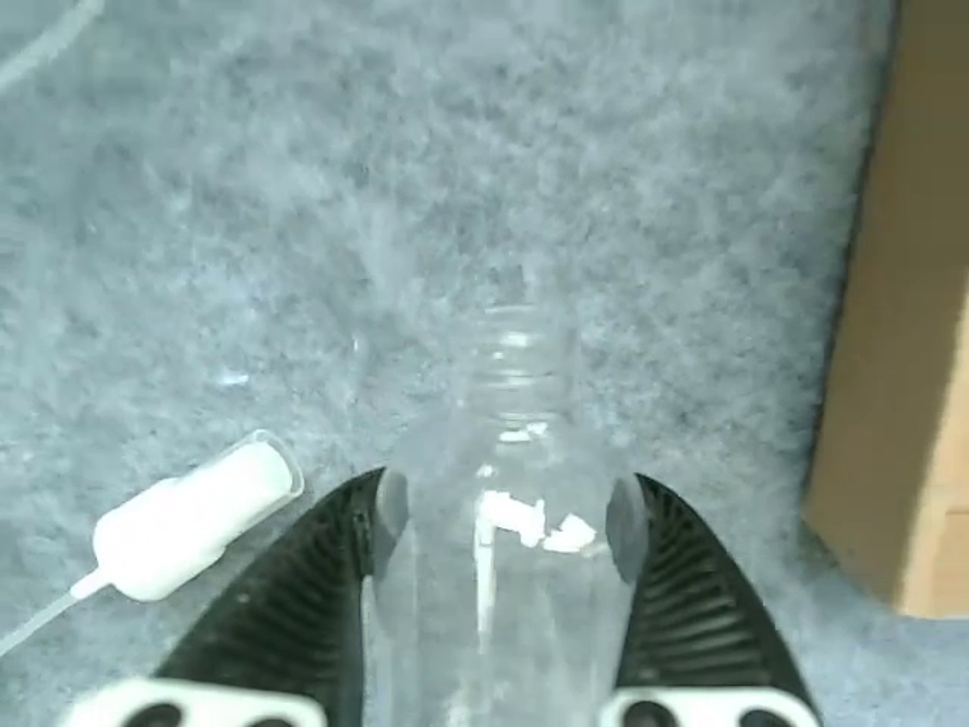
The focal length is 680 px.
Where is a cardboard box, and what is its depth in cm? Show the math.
Position in the image: (910, 303)
Edge pixels: (884, 91), (884, 603)
Size in pixels = 603 − 91 = 512 px
Physical size ≈ 10.2 cm
Distance = focal length × physical size / size in pixels = 680 × 10.2 / 512 = 13.5 cm
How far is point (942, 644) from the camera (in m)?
0.18
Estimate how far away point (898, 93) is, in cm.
13.3
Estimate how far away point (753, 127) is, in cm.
14.3
